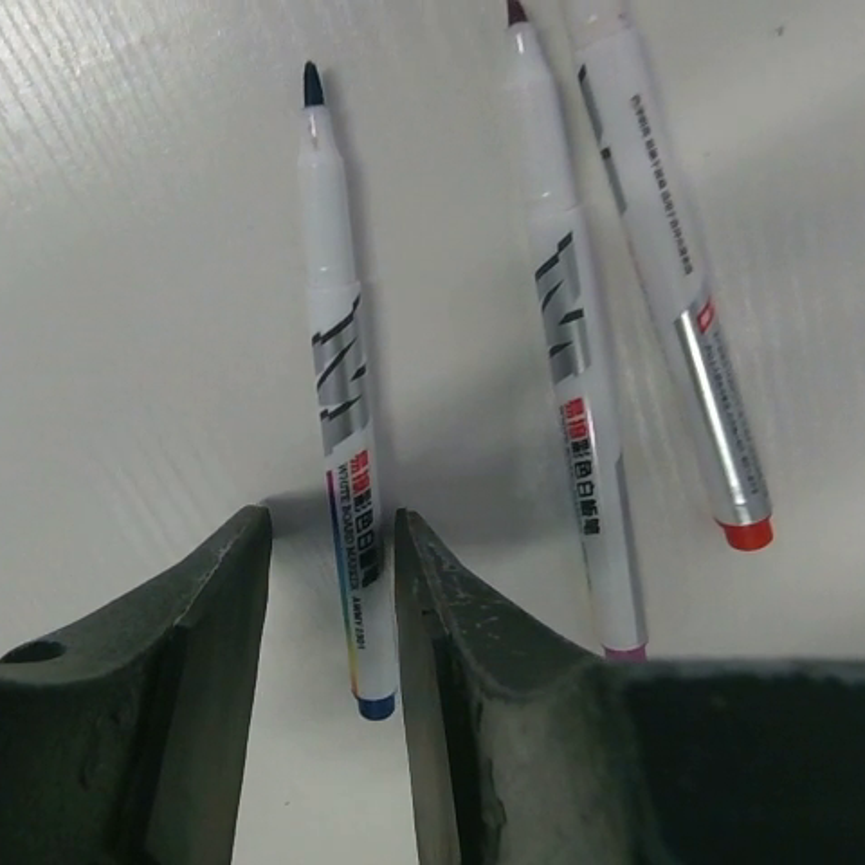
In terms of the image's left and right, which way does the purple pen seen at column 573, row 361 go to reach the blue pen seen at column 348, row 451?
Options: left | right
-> left
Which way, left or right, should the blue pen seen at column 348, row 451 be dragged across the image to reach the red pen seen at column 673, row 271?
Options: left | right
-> right
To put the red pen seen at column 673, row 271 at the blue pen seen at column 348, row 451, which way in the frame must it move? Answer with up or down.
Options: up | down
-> down
